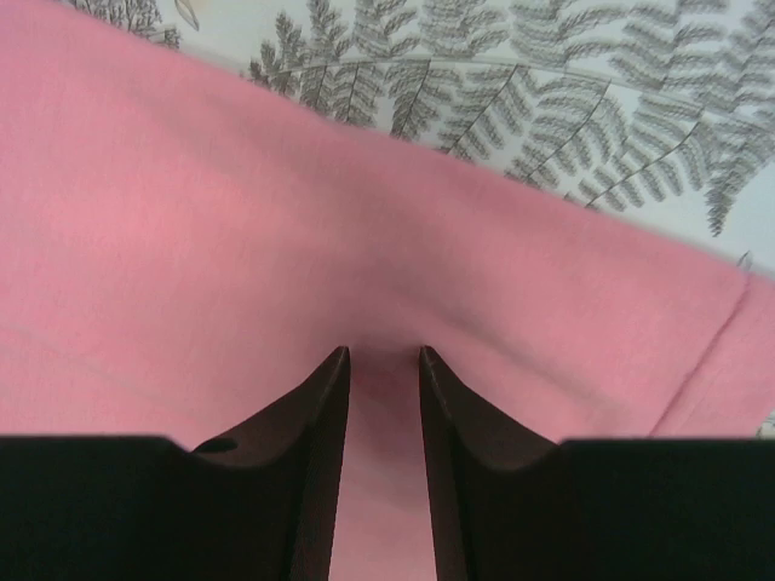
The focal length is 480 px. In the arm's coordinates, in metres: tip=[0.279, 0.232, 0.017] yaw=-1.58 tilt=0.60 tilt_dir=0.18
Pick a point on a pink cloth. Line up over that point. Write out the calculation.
Pink cloth: pixel (202, 235)
Spot straight below the gripper: (385, 350)
Offset right in the picture ≈ -0.057 m
Offset up in the picture ≈ 0.036 m
Picture right, in the arm's axes = (cos(yaw), sin(yaw)) = (cos(-1.58), sin(-1.58)) = (-0.009, -1.000)
Picture up, in the arm's axes = (-sin(yaw), cos(yaw)) = (1.000, -0.009)
Move = offset right · picture right + offset up · picture up = -0.057 · (-0.009, -1.000) + 0.036 · (1.000, -0.009) = (0.037, 0.057) m
Goal = tip + move = (0.279, 0.232) + (0.037, 0.057) = (0.316, 0.289) m
Distance to move = √(0.037² + 0.057²) = 0.068 m
Lined up already (within 0.02 m)? 0.068 ≥ 0.02, so no
